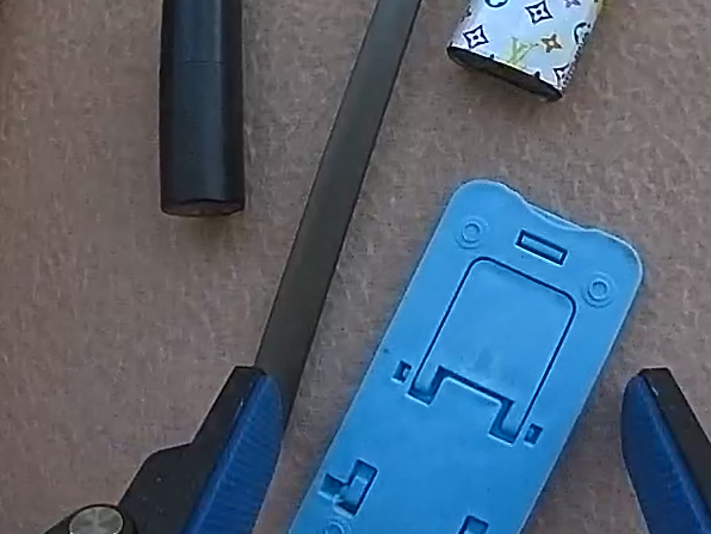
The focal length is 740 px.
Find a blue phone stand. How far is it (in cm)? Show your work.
Pixel: (464, 403)
Edge pixels: (372, 357), (564, 451)
Size in the image = √((564 - 372)² + (451 - 357)²) = 214 px
Actual size ≈ 3.7 cm
Depth = focal length · actual size / size in the image = 740 · 3.7 / 214 = 12.8 cm
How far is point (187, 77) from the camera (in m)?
0.131
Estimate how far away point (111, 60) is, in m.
0.150
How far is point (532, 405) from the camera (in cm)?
12.1
